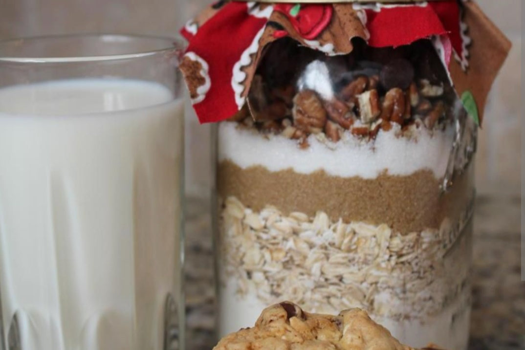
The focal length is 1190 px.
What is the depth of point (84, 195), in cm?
42.5
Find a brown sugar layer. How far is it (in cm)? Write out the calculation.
Position in the image: (349, 195)
Edges: (217, 185), (467, 204)
Span in pixels = √((467 - 217)² + (204 - 185)²) = 251 px
Physical span ≈ 9.4 cm
Distance = focal length · physical span / span in pixels = 1190 · 9.4 / 251 = 44.6 cm
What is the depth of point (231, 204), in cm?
46.5
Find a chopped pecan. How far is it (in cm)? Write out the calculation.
Position in the image: (309, 112)
Edges: (302, 91), (316, 133)
Span in pixels = √((316 - 302)² + (133 - 91)²) = 44 px
Physical span ≈ 1.6 cm
Distance = focal length · physical span / span in pixels = 1190 · 1.6 / 44 = 43.3 cm
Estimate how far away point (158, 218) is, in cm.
44.9
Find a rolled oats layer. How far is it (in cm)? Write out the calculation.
Position in the image: (343, 262)
Edges: (221, 249), (467, 276)
Span in pixels = √((467 - 221)² + (276 - 249)²) = 247 px
Physical span ≈ 9.4 cm
Distance = focal length · physical span / span in pixels = 1190 · 9.4 / 247 = 45.3 cm
